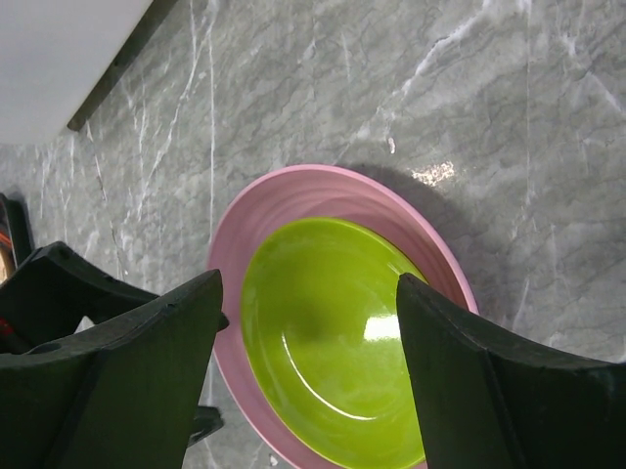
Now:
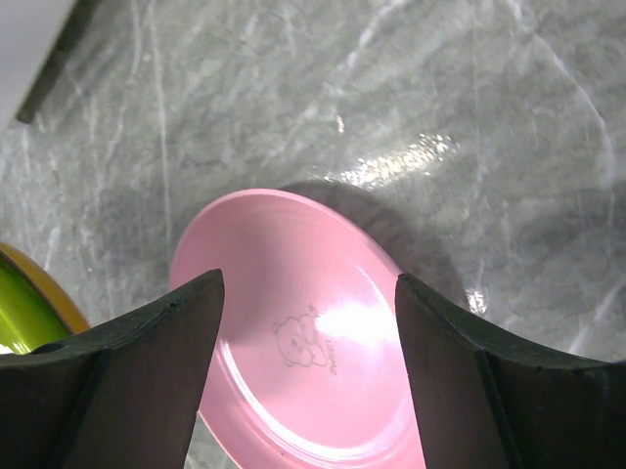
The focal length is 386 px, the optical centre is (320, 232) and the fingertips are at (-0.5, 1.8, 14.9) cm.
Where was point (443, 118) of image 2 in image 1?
[494, 144]
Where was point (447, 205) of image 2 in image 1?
[495, 226]
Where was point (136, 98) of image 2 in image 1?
[188, 112]
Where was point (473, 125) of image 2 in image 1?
[524, 152]
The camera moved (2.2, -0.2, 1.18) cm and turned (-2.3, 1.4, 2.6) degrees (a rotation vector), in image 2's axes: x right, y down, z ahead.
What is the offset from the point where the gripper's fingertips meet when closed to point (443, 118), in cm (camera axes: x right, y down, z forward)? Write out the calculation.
Same point in image 1: (494, 144)
Lens distortion: small
Without the rotation = (494, 144) rotated by (2.3, -1.4, -2.6) degrees = (480, 121)
Disparity in x = 480 - 443 = 37 px
Pixels from centre = 480 - 320 = 160 px
Depth = (focal length * move right - pixels from centre * move ahead) / disparity = (386 * 2.2 - 160 * 1.18) / 37 = (849.2 - 188.8) / 37 = 660.4 / 37 = 17.8 cm
Right of the camera = (x - centre x) * depth / focal length = (443 - 320) * 17.8 / 386 = 5.7 cm
Down from the camera = (y - centre y) * depth / focal length = (118 - 232) * 17.8 / 386 = -5.3 cm
Offset = (right, down, depth) - fingertips = (5.7, -5.3, 17.8) - (-0.5, 1.8, 14.9) = (6.2, -7.1, 2.9) cm
Between the fingers? no
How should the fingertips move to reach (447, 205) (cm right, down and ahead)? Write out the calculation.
Same point in image 1: (495, 226)
Lens distortion: small
Without the rotation = (495, 226) rotated by (2.3, -1.4, -2.6) degrees = (483, 203)
Disparity in x = 483 - 447 = 36 px
Pixels from centre = 483 - 320 = 163 px
Depth = (focal length * move right - pixels from centre * move ahead) / disparity = (386 * 2.2 - 163 * 1.18) / 36 = (849.2 - 192.34) / 36 = 656.86 / 36 = 18.2 cm
Right of the camera = (x - centre x) * depth / focal length = (447 - 320) * 18.2 / 386 = 6.0 cm
Down from the camera = (y - centre y) * depth / focal length = (205 - 232) * 18.2 / 386 = -1.3 cm
Offset = (right, down, depth) - fingertips = (6.0, -1.3, 18.2) - (-0.5, 1.8, 14.9) = (6.5, -3.1, 3.3) cm
Between the fingers? no
